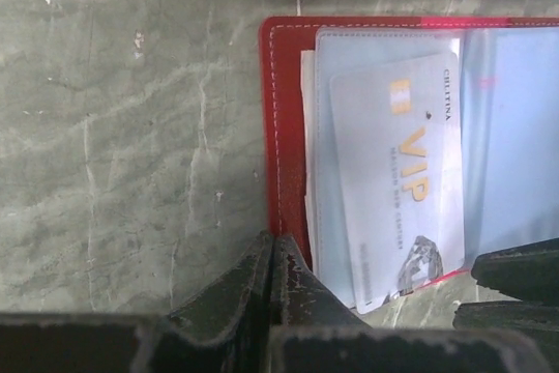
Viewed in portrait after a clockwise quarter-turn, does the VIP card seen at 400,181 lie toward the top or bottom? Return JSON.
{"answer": "bottom"}

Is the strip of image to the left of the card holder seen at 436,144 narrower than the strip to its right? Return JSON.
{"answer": "no"}

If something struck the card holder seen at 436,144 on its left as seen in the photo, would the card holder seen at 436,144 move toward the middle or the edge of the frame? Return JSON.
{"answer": "the edge"}

